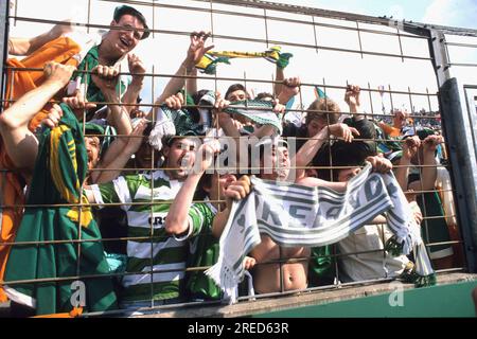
distance from the green and white scarf at <316, 221> to the baseball cap at <134, 13>?
121 cm.

